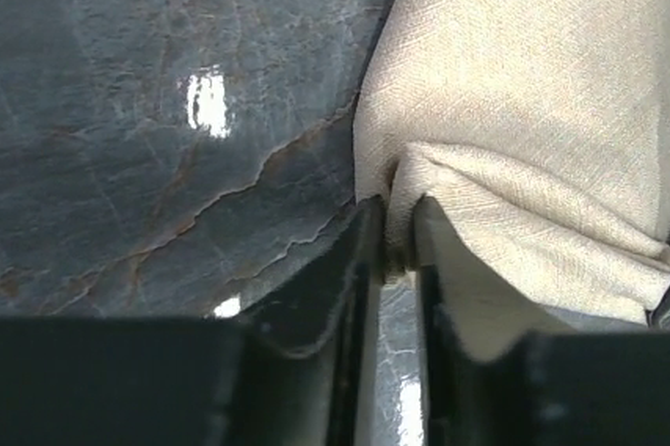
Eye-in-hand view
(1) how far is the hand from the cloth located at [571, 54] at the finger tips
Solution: The straight-line distance between the gripper tips and the cloth is 7.6 centimeters.
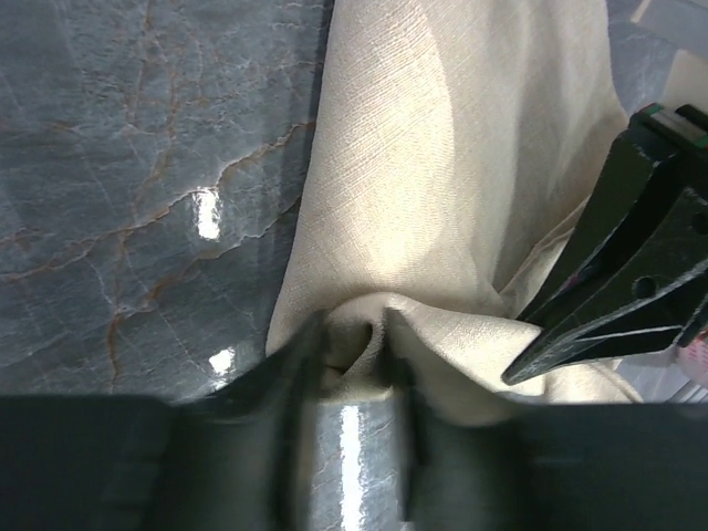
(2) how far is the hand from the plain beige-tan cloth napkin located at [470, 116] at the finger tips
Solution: The straight-line distance between the gripper tips and the plain beige-tan cloth napkin is 9.9 centimeters.
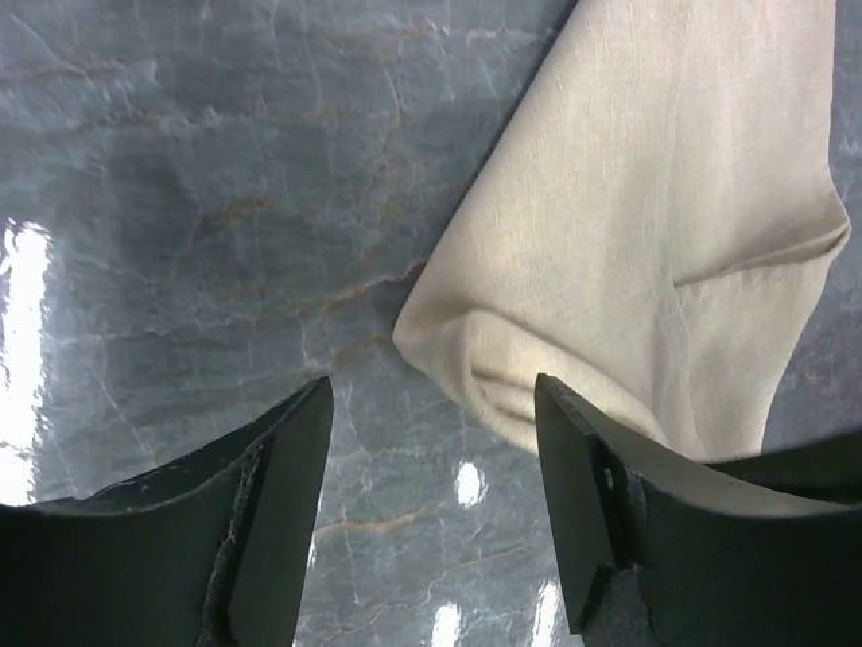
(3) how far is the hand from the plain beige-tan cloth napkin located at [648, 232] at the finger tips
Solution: The straight-line distance between the gripper tips and the plain beige-tan cloth napkin is 15.1 centimeters.
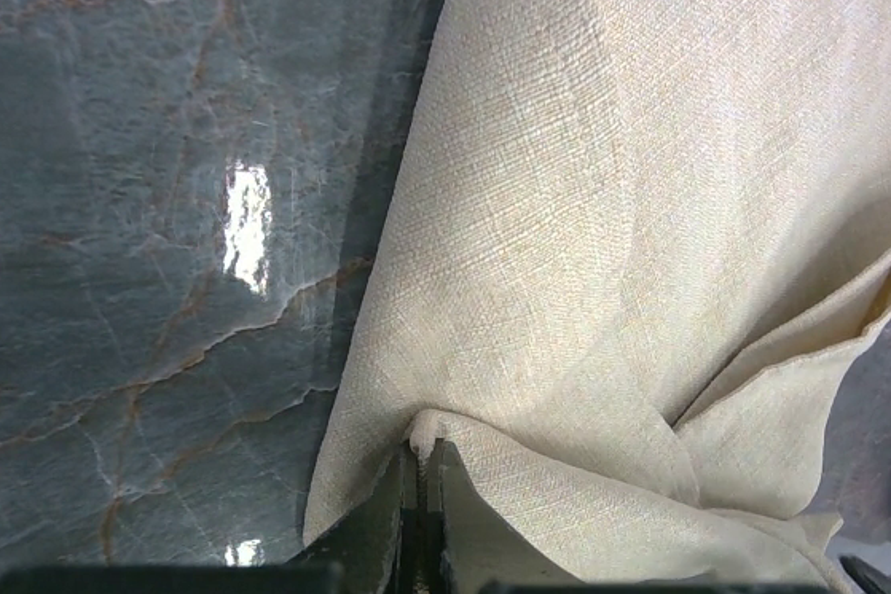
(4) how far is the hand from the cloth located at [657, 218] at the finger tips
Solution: The straight-line distance between the gripper tips and the cloth is 9.1 centimeters.
